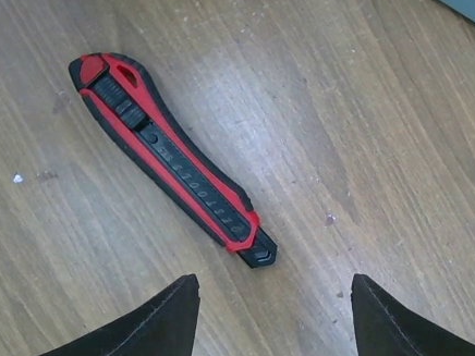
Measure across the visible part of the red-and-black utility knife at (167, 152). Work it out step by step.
Physical size ~ 15.6 cm
Edges: (87, 54), (260, 266)
Size in pixels = sqrt((260 - 87)**2 + (266 - 54)**2) = 274 px
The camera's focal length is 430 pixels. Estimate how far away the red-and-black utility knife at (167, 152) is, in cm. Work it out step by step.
Distance from the camera = focal length * physical size / size in pixels = 430 * 15.6 / 274 = 24.5 cm
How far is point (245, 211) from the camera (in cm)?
24.5
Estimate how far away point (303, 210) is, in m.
0.264
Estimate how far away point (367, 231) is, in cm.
26.6
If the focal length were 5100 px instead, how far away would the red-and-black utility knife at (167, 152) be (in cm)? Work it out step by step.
Distance from the camera = focal length * physical size / size in pixels = 5100 * 15.6 / 274 = 290.4 cm
